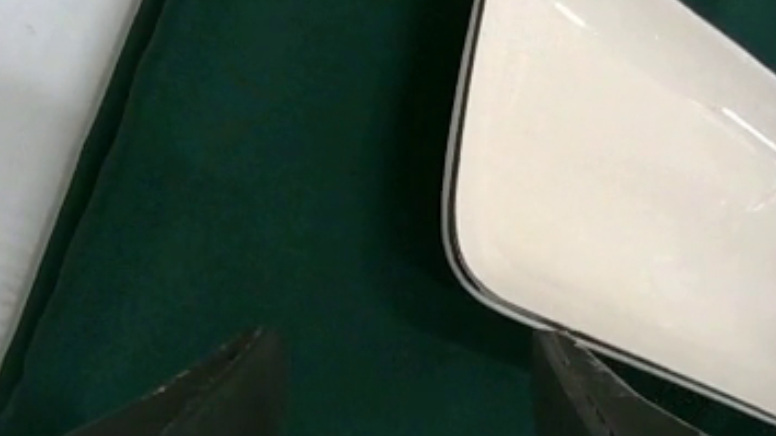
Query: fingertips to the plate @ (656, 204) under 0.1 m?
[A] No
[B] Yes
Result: A
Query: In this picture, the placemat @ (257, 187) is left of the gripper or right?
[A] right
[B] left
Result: B
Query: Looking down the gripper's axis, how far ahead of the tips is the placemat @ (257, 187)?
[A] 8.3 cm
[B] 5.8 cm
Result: A
